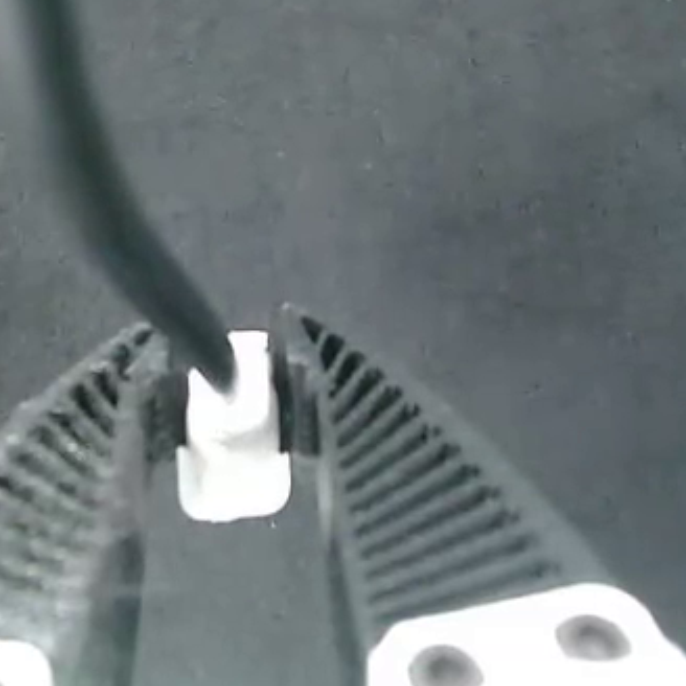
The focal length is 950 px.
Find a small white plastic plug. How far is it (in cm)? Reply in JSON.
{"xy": [235, 461], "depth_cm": 12.2}
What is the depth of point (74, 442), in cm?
10.1
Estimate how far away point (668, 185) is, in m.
0.25
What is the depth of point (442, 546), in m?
0.09
